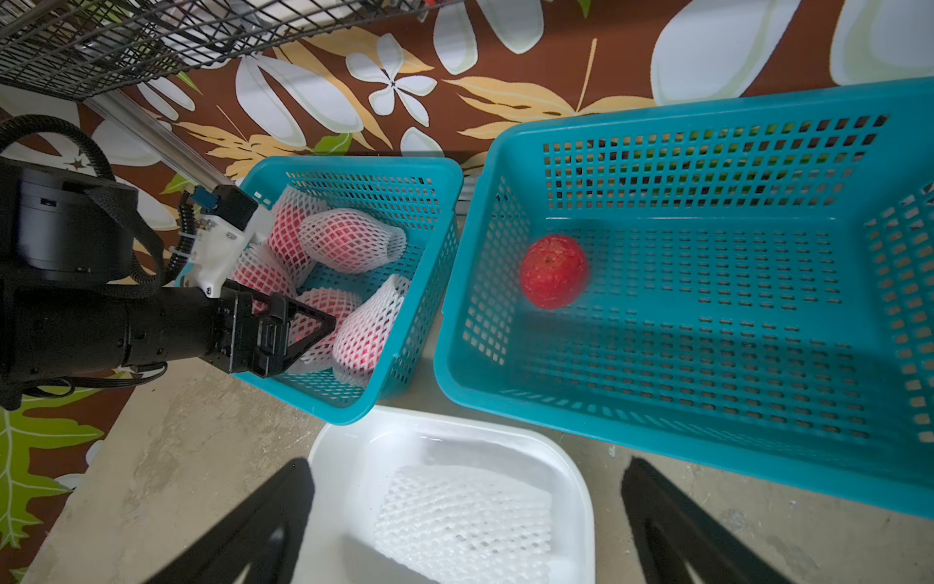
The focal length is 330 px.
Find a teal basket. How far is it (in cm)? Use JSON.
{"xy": [741, 345], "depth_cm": 28.2}
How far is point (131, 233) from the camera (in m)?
0.214
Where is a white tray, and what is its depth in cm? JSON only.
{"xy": [358, 455], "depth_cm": 34.3}
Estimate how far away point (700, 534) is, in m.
0.067
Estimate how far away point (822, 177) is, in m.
0.277
